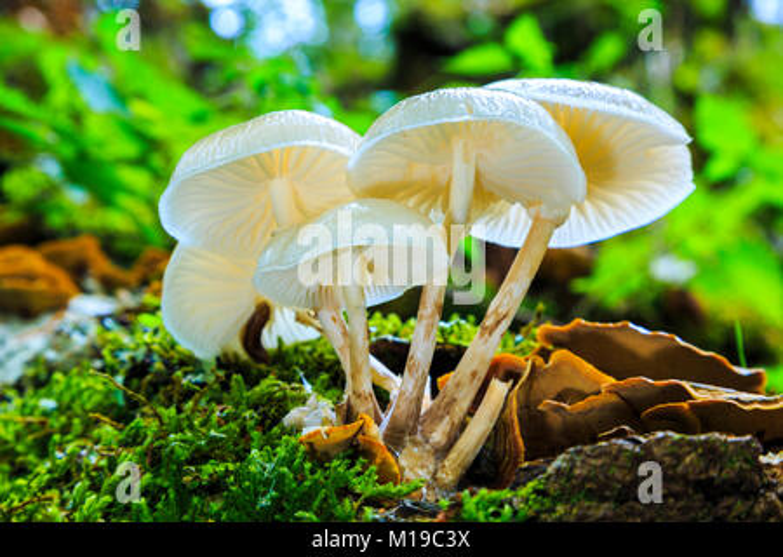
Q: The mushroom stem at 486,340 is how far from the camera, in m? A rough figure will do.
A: 0.18 m.
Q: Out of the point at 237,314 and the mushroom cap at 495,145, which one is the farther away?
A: The point at 237,314.
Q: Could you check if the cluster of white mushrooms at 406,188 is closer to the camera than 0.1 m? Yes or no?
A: No.
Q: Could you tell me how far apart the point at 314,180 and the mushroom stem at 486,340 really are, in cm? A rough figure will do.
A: 6 cm.
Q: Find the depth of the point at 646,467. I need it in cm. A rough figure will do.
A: 15 cm.
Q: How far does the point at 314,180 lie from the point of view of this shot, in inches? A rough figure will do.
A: 8 in.
